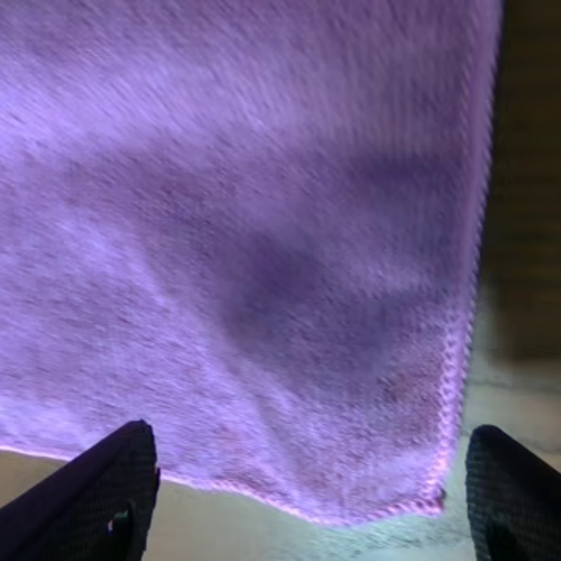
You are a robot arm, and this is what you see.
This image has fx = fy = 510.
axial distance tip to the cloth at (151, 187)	4.8 cm
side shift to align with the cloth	3.8 cm to the left
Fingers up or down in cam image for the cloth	up
